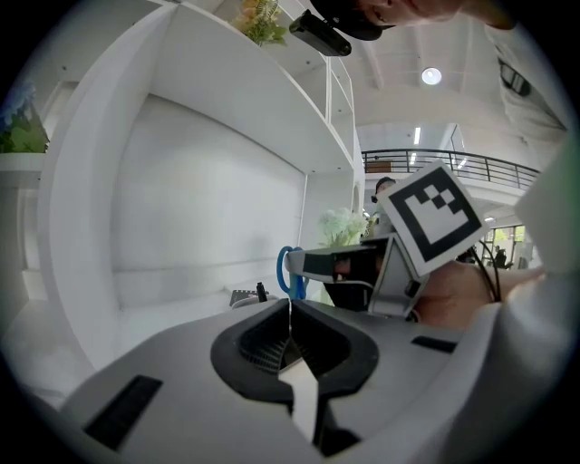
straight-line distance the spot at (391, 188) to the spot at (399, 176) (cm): 489.2
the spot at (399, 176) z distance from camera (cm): 331.5
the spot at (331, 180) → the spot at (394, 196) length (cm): 58.3
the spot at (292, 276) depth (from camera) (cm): 16.6
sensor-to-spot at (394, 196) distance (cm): 8.0
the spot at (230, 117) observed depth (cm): 29.7
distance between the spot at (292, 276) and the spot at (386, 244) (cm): 11.4
